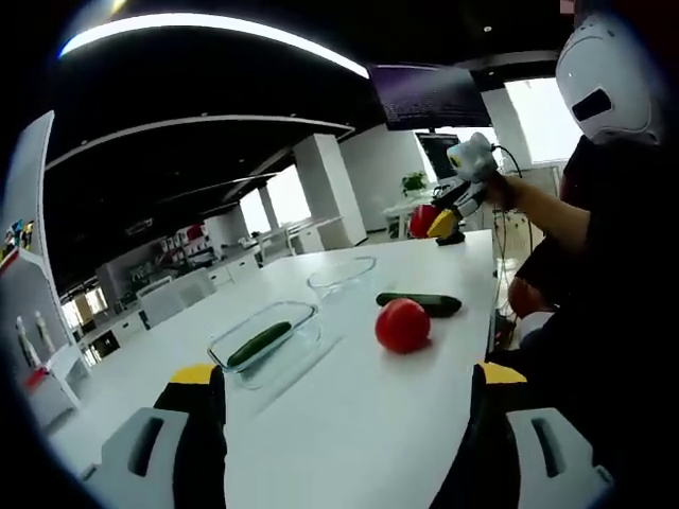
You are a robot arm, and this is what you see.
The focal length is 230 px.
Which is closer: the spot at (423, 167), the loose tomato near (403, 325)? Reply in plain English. Of the loose tomato near (403, 325) and the spot at (423, 167), the one nearer the lens is the loose tomato near (403, 325).
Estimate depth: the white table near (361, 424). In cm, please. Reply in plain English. In camera coordinates, the white table near (361, 424) has a depth of 18.6 cm.
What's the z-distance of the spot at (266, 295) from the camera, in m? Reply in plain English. The spot at (266, 295) has a depth from the camera of 0.730 m.
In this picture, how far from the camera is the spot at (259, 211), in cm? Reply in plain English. Seen from the camera, the spot at (259, 211) lies at a depth of 544.0 cm.
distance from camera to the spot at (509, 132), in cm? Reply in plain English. The camera sees the spot at (509, 132) at a depth of 286.6 cm.
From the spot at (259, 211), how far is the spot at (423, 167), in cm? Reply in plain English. From the spot at (259, 211) to the spot at (423, 167) it is 411.3 cm.
